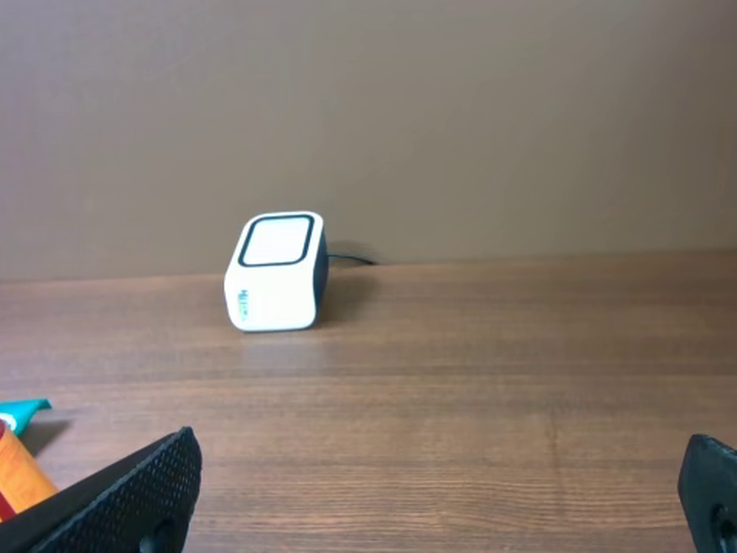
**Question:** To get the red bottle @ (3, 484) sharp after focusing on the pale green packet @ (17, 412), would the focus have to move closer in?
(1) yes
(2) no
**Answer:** 1

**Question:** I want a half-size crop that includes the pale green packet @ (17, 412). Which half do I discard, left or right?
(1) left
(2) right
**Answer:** 2

